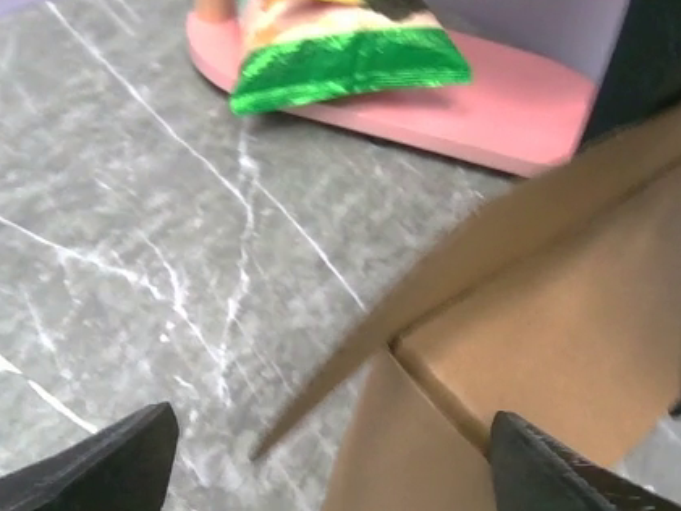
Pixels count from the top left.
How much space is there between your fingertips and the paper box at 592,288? Estimated at 9.5 cm.
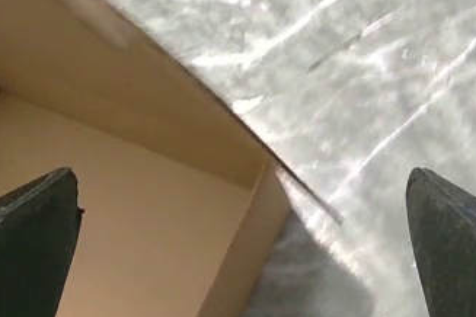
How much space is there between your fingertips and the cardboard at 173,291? Estimated at 20.5 cm.
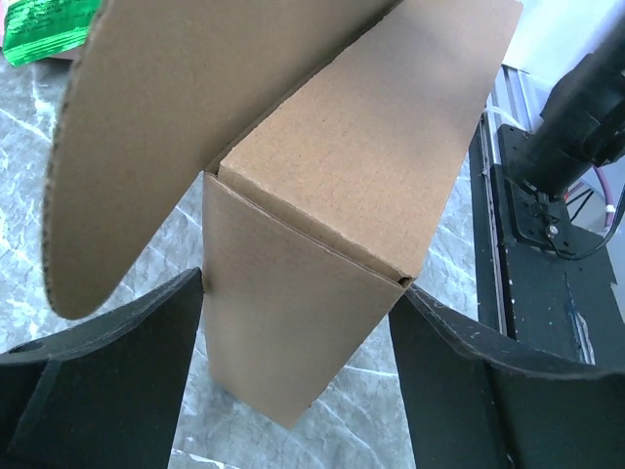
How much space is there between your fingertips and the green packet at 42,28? Estimated at 35.1 cm.
